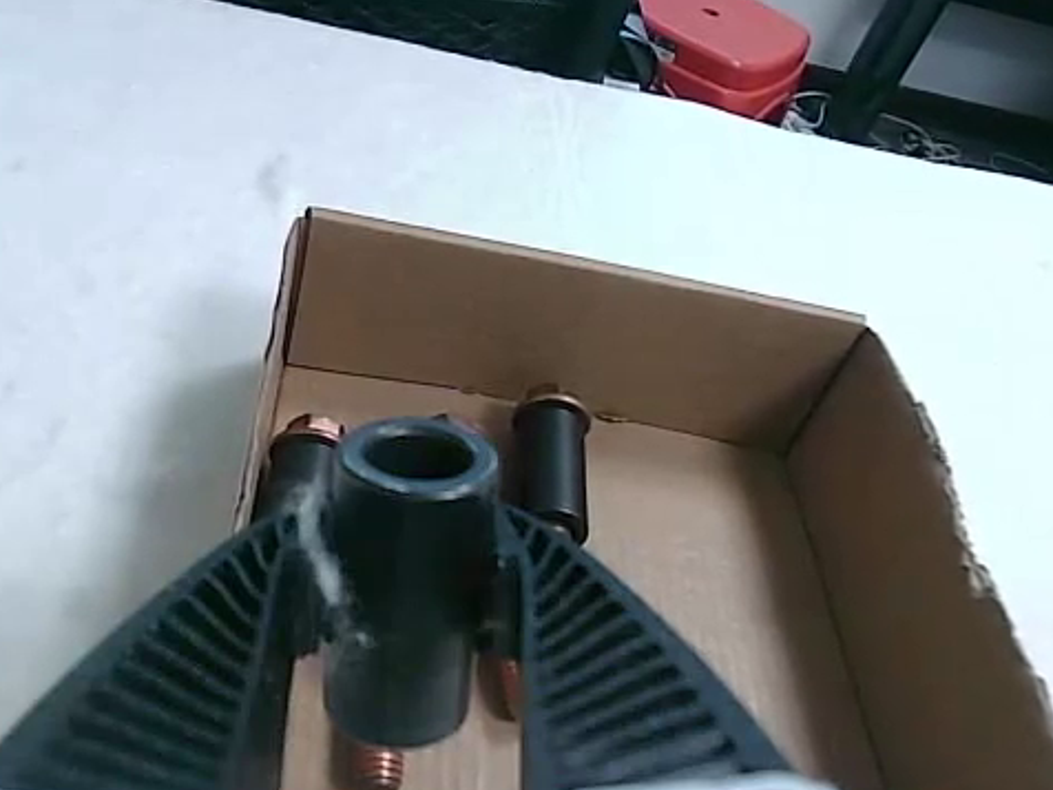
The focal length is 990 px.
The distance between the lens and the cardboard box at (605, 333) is 27.5 centimetres.
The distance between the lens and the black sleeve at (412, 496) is 11.6 centimetres.
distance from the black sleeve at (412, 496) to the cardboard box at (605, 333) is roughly 16.8 centimetres
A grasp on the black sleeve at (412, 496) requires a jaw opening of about 2.0 centimetres.
